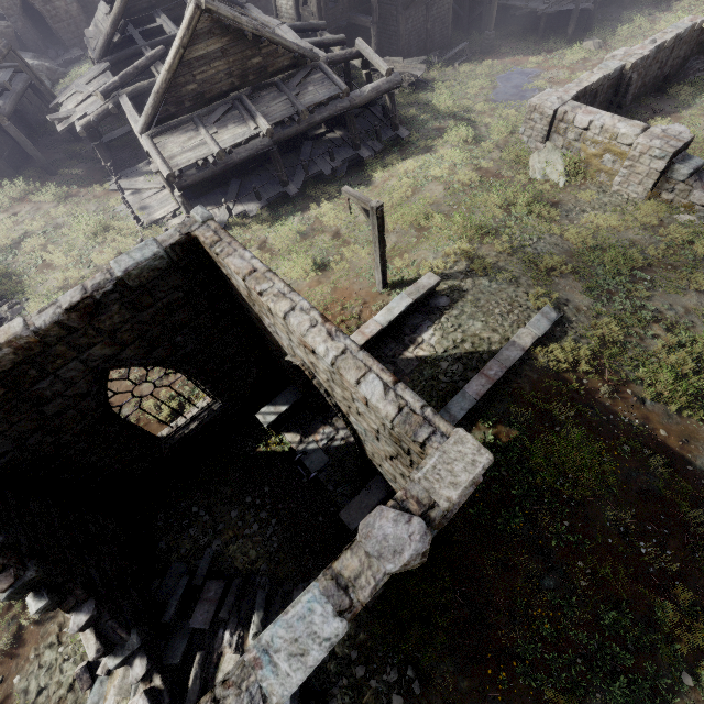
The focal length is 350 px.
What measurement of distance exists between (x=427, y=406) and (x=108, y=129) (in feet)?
100

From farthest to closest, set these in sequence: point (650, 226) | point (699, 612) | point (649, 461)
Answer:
point (650, 226) → point (649, 461) → point (699, 612)

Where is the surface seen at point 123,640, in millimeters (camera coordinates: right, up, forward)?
(-3962, -5012, 6109)

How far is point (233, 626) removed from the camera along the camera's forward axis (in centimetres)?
682

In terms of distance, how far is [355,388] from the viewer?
412cm

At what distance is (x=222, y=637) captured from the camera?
6703mm

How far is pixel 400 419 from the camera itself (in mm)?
3756

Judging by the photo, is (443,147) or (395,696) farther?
(443,147)

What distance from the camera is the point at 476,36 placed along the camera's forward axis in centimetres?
2675

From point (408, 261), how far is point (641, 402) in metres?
7.84

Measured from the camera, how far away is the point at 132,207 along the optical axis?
58.0ft

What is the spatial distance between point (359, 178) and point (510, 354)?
12.6 meters

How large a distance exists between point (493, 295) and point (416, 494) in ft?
28.4

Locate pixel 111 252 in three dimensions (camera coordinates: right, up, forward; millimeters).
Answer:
(-10536, 4364, 15430)

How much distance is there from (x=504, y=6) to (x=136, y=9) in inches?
989

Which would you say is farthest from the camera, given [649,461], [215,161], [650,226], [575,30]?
[575,30]

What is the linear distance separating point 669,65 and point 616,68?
5.68 metres

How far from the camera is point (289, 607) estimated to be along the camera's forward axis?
3.02 meters

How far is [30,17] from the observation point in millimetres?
34688

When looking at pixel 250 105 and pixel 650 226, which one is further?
pixel 250 105

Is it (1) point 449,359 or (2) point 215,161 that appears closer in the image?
(1) point 449,359

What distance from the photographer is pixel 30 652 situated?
24.1ft

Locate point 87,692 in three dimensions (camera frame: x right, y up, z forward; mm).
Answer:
(-5161, -6642, 6867)
